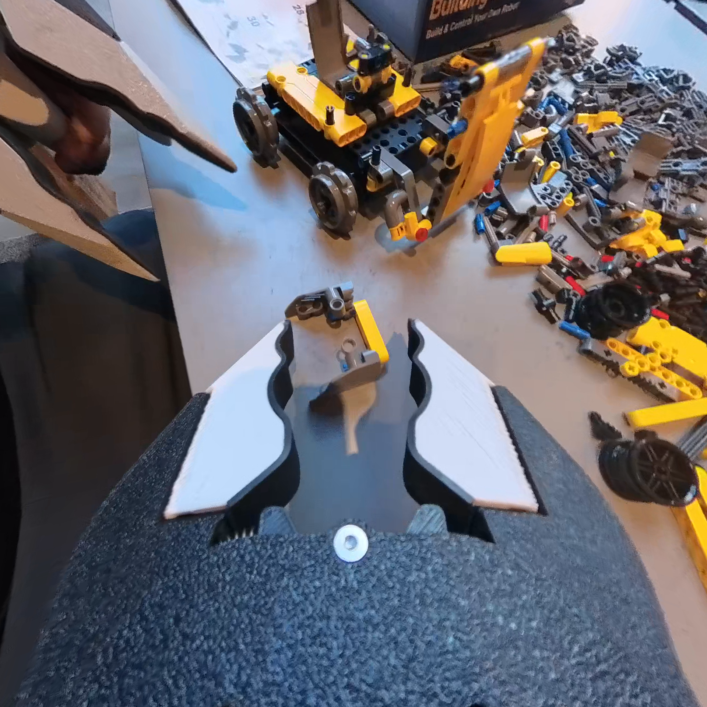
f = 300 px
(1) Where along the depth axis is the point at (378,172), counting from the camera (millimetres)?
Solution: Looks like 168 millimetres.
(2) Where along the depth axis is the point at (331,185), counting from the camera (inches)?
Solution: Roughly 6.5 inches from the viewpoint.
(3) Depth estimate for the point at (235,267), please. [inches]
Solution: About 7.3 inches.
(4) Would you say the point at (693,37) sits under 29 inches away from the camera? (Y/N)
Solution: Y.
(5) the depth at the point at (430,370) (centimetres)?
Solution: Somewhere near 10.1 centimetres.
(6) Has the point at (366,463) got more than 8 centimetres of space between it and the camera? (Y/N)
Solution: Y.
